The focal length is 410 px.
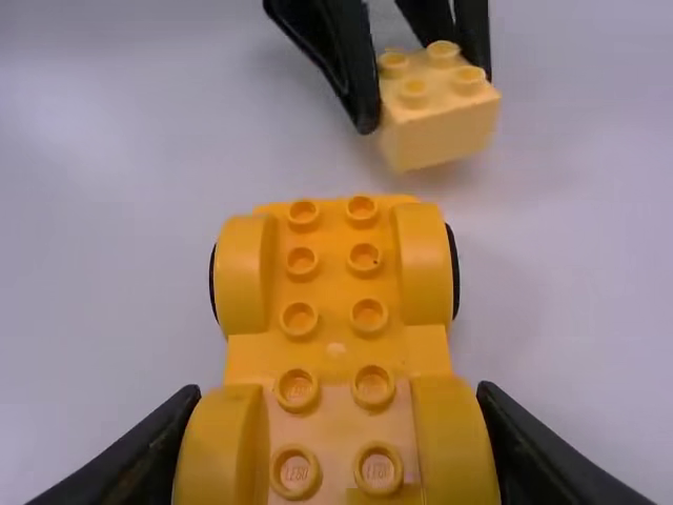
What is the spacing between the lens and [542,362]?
0.111 m

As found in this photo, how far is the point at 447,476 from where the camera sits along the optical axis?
2.81 inches

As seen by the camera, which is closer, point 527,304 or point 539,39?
point 527,304

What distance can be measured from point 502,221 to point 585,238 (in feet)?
0.085

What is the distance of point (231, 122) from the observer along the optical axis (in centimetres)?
18.0

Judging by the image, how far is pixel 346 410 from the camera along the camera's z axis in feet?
0.290

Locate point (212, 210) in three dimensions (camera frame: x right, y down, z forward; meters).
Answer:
(-0.046, -0.017, 0.152)

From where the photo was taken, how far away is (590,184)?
14.3 cm

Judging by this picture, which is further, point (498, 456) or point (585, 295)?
point (585, 295)

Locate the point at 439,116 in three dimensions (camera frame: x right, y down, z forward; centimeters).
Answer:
(3.0, -4.1, 12.0)

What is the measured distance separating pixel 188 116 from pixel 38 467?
14.3 centimetres

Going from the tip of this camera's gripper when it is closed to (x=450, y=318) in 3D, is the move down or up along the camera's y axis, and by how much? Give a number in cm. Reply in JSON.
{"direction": "up", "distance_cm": 2.0}

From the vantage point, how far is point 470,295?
0.124 m

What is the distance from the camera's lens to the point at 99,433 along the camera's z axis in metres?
0.111

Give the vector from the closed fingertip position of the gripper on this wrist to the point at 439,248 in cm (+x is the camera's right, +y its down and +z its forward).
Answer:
(2.3, -3.7, 0.3)

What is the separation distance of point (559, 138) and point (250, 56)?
0.150 m

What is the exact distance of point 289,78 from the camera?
19.4 cm

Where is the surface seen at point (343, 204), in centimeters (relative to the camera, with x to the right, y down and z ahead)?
(0.2, -1.5, 11.8)

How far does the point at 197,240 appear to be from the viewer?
14.6 centimetres

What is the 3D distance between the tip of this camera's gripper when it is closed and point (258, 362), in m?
0.022

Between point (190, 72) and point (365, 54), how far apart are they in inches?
4.80

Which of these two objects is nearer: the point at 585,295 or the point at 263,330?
the point at 263,330

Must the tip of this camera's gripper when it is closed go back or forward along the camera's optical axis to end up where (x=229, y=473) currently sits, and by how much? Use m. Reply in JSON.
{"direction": "back", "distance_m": 0.023}

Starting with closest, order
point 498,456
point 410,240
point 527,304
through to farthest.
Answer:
point 498,456
point 410,240
point 527,304

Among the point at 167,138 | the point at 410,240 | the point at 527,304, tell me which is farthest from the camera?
the point at 167,138

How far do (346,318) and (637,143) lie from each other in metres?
0.134

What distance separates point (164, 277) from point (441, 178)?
0.337 feet
